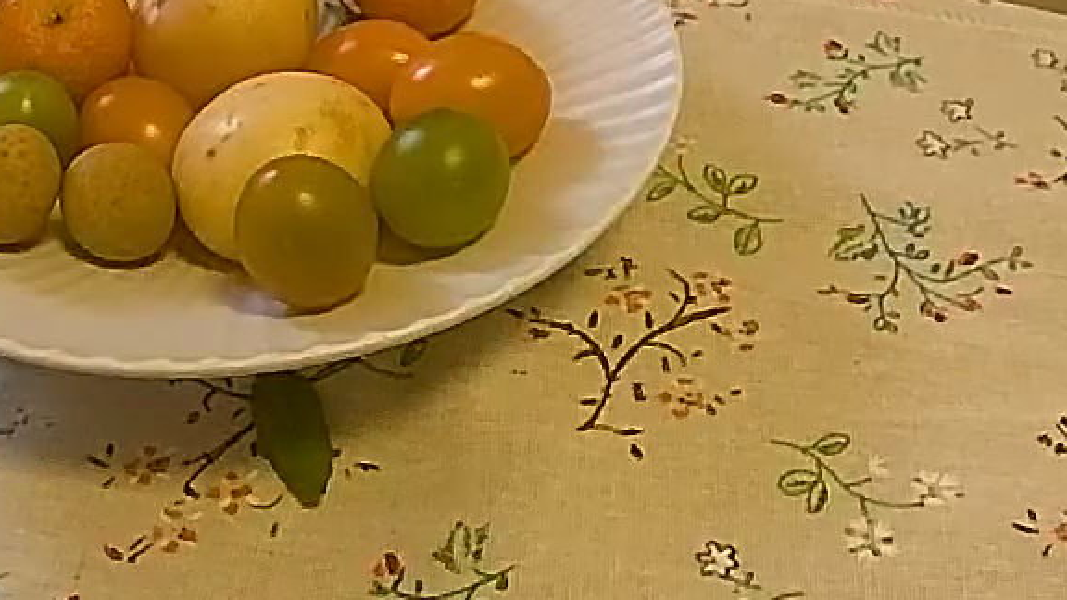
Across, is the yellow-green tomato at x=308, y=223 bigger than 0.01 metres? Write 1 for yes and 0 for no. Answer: 1
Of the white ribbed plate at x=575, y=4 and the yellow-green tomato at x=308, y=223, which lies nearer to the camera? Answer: The yellow-green tomato.
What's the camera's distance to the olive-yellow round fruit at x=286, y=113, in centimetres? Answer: 28.5 centimetres.
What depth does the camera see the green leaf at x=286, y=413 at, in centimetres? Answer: 29.3 centimetres.
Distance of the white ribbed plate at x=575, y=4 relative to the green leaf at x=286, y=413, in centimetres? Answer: 13.0 centimetres.
